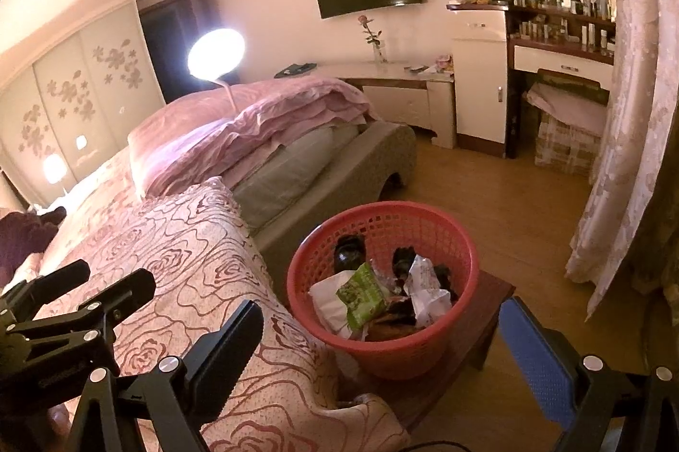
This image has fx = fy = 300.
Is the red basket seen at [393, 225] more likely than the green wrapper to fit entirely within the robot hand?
No.
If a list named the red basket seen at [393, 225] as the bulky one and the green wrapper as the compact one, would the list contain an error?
No.
